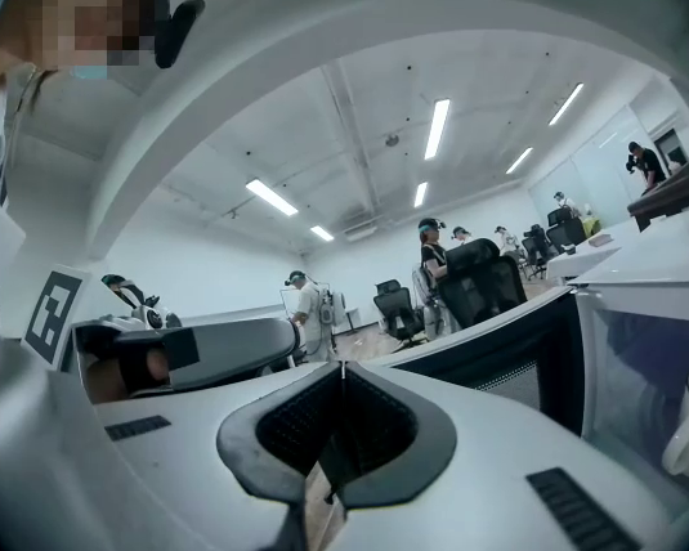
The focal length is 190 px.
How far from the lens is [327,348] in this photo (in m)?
2.190

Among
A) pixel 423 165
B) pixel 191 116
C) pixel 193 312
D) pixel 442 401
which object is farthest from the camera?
pixel 423 165

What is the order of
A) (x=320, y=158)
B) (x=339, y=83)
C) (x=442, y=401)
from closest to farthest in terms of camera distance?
(x=442, y=401)
(x=339, y=83)
(x=320, y=158)

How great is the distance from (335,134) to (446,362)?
3130 mm

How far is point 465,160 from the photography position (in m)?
3.743

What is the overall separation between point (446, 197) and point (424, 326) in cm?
401.2

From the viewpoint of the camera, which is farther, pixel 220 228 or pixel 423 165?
pixel 423 165

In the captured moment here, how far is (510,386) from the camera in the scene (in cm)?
15.6

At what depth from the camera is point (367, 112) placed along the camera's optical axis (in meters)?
2.302

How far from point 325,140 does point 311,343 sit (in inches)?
110.13

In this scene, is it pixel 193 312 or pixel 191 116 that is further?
pixel 193 312

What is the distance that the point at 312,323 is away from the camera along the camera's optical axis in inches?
85.13

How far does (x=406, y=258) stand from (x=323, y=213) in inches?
96.59

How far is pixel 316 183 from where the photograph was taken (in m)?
3.506

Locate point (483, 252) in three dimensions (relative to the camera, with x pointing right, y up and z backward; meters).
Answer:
(0.805, 0.122, -0.971)

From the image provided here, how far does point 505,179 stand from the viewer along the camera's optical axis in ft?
13.640

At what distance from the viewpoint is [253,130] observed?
1937mm

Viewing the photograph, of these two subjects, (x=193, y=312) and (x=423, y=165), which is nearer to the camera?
(x=193, y=312)

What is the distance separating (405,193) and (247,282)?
4.318 meters

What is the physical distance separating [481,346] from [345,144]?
10.887 ft

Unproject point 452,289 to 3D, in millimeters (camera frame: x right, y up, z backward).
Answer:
(597, -80, -989)

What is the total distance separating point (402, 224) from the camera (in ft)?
16.753

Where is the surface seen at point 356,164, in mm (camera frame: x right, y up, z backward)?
(212, 2074, -3273)
